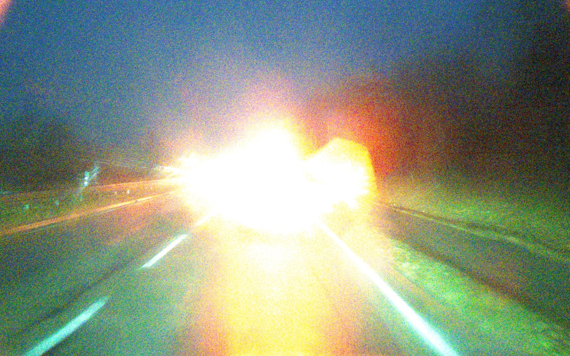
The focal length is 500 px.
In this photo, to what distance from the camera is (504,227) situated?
14240 mm

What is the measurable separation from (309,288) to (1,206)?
8.30m

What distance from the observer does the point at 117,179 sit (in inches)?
2140

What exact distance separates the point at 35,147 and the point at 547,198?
45.9 metres

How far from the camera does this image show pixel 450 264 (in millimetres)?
7755

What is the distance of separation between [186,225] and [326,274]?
7.14 metres

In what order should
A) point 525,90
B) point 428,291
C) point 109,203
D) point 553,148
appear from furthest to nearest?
point 525,90 > point 109,203 > point 553,148 > point 428,291

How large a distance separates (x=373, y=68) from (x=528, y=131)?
2516cm

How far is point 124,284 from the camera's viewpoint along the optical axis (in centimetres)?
690

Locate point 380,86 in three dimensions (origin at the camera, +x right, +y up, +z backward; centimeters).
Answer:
(787, 715, -4116)

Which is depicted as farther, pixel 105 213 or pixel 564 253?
pixel 105 213

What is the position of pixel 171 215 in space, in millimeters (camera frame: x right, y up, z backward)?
(-3793, -1185, -16807)

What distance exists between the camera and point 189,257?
29.7 ft

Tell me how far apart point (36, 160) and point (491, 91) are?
30.3 metres

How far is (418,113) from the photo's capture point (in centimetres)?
2714

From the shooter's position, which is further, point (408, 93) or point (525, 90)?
point (408, 93)

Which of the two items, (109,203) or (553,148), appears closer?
(553,148)

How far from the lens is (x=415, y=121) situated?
90.1 feet

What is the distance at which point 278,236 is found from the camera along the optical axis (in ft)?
36.5

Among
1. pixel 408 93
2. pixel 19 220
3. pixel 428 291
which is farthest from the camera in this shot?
pixel 408 93

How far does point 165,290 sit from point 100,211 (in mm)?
11507

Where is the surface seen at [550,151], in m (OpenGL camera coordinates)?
(8.44, 0.80, -15.97)

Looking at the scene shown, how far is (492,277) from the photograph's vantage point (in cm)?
695
